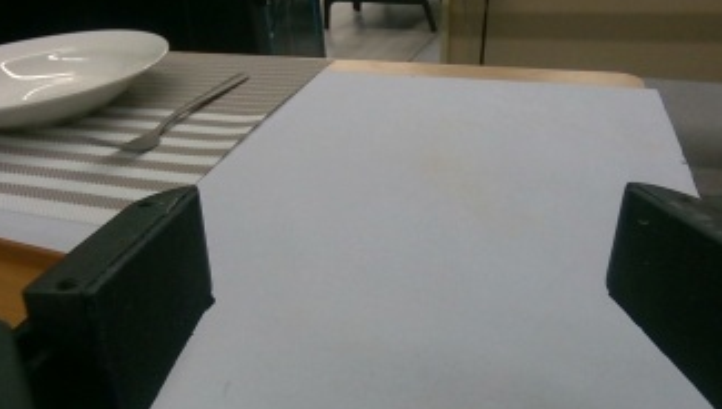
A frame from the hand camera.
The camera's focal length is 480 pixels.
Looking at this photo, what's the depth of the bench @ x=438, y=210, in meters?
Its depth is about 0.257 m.

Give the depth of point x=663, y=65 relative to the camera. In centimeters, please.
I'd say 136.9 cm.

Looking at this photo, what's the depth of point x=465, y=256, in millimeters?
The depth is 223 mm.

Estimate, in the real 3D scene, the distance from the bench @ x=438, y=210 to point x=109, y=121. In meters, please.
About 0.285 m apart.

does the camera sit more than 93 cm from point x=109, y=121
no

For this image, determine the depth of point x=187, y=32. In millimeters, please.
The depth is 1454 mm.

